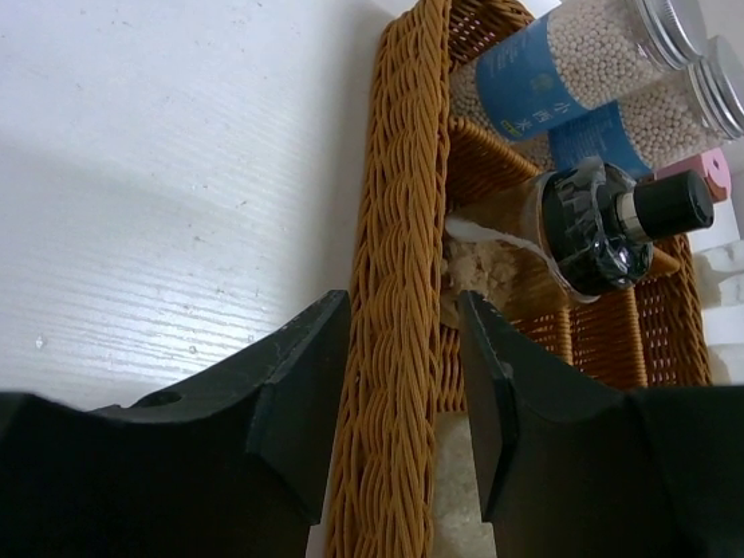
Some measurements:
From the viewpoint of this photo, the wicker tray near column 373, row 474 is two hundred six millimetres away.
